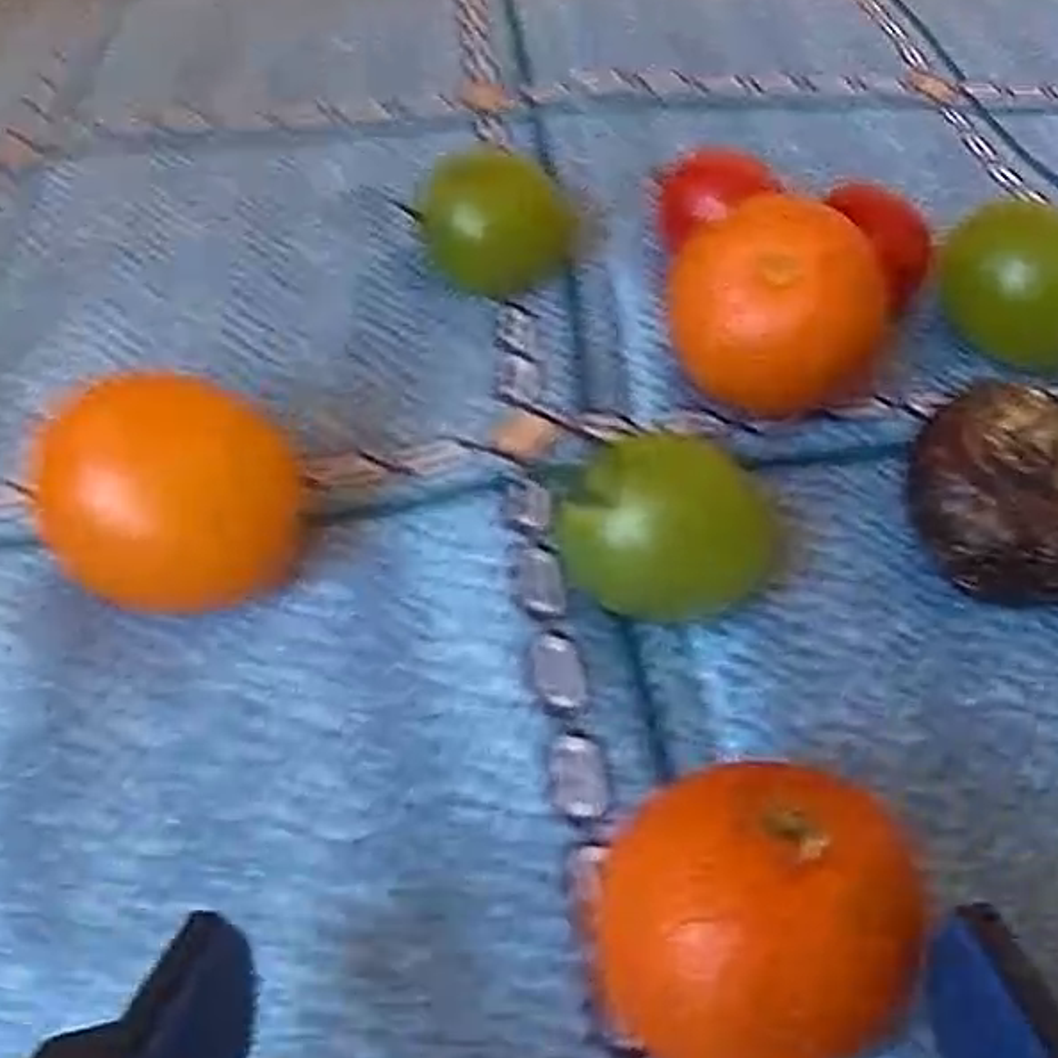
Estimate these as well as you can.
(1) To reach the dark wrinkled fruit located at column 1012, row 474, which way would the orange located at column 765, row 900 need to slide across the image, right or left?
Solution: Right
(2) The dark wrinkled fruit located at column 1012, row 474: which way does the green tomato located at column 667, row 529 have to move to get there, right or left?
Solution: Right
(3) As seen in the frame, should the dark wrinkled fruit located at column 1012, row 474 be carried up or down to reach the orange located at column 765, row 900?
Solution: Down
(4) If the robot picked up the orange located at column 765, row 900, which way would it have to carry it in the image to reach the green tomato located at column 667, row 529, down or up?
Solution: Up
